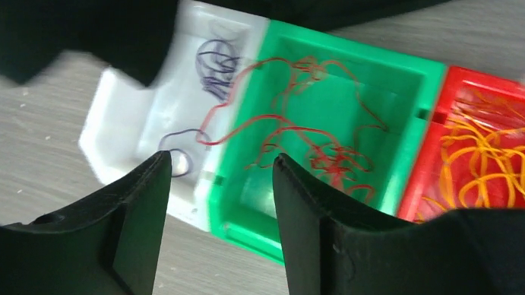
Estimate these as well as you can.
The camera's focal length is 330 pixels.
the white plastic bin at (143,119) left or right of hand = left
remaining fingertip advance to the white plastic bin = 13.6 cm
